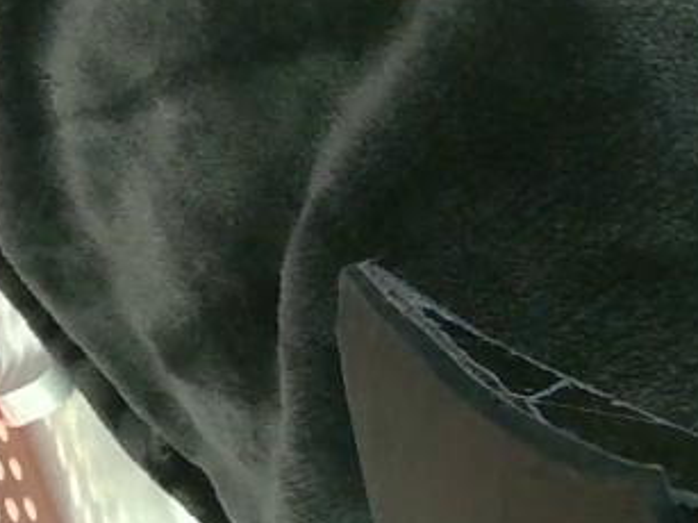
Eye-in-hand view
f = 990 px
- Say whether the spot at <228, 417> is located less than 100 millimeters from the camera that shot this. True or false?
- false
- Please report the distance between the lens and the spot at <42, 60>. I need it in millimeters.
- 212 millimeters
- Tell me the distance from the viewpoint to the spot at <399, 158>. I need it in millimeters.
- 167 millimeters
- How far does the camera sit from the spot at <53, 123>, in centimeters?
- 22.0 centimeters
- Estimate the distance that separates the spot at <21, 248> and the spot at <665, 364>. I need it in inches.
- 6.1 inches
